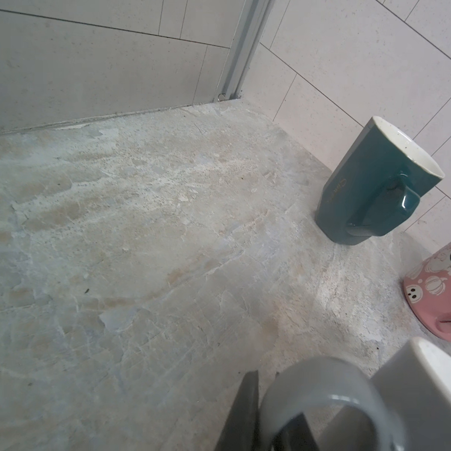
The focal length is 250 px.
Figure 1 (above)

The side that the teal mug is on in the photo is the right.
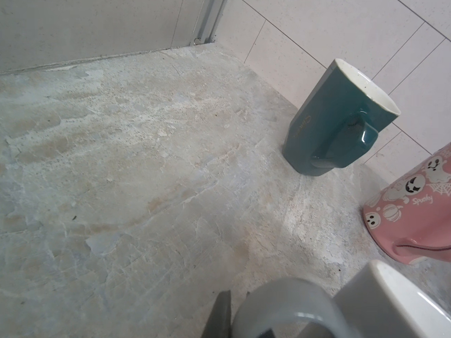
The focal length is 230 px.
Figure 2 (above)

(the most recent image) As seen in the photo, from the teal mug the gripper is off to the left.
